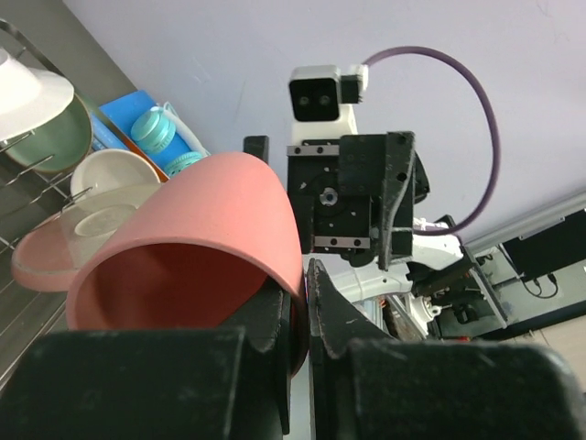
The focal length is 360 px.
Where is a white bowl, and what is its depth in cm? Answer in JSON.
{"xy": [106, 170], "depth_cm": 49.7}
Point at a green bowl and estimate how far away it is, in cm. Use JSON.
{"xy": [64, 137], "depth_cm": 46.6}
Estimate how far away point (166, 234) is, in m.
0.098
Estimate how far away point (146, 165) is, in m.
0.497
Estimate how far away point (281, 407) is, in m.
0.069
